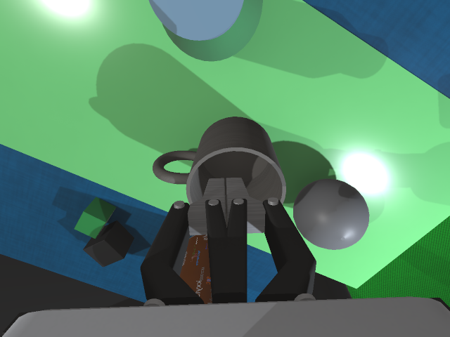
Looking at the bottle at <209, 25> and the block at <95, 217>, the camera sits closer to the bottle.
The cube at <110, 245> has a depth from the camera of 29.3 centimetres.
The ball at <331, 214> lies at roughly 21.9 centimetres from the camera.
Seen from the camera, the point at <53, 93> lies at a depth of 23.9 centimetres.
